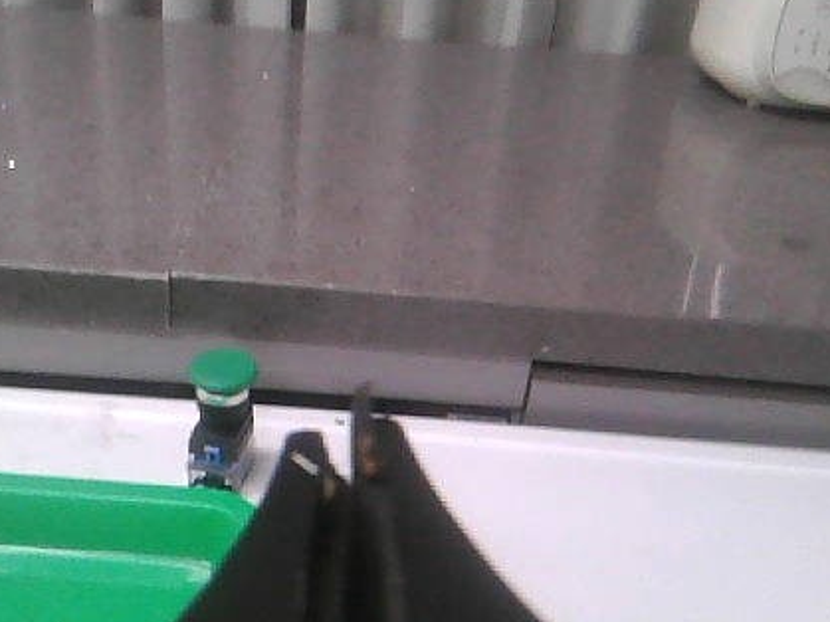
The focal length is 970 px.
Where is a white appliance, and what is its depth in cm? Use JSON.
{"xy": [821, 14], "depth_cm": 88.0}
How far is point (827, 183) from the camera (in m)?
0.79
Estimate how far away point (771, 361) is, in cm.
58.4
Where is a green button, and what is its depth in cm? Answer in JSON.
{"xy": [222, 371], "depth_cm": 53.3}
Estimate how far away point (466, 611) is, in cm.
7.5
